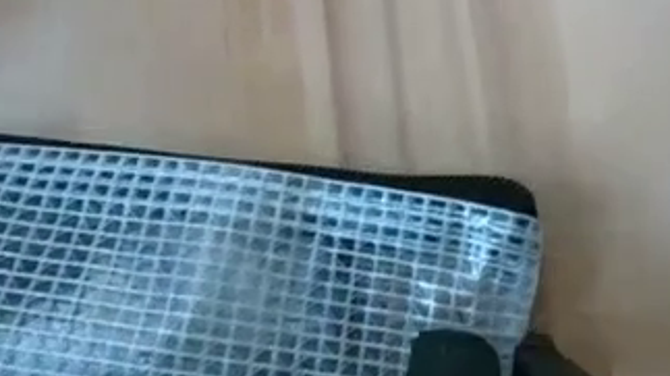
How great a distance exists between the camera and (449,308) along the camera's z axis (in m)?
0.099

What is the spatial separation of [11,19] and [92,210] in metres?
0.054

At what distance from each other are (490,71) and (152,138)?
63 millimetres

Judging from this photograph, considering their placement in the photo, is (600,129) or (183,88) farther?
(183,88)

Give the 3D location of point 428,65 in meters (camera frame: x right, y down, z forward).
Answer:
(0.016, -0.021, 0.115)

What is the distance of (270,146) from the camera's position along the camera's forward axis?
123mm

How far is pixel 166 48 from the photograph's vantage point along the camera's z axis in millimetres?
132

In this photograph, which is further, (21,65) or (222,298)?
(21,65)

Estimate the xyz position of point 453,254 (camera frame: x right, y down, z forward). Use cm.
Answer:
(1.8, 1.0, 10.0)

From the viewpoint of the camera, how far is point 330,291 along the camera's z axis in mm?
102

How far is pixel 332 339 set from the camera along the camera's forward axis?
0.330ft

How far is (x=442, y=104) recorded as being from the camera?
114mm

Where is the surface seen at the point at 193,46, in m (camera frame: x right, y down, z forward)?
(-0.025, -0.026, 0.131)

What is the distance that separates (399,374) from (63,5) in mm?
97

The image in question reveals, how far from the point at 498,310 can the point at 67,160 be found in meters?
0.072

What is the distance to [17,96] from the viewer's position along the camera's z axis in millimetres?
142

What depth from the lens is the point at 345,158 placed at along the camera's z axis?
118 millimetres

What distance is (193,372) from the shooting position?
101 millimetres

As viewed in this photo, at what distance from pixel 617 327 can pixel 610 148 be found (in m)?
0.029

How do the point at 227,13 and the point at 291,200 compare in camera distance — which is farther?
the point at 227,13

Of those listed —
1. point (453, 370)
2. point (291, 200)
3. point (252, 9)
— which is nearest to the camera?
point (453, 370)

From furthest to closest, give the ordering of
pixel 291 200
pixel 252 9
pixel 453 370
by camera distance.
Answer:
pixel 252 9, pixel 291 200, pixel 453 370
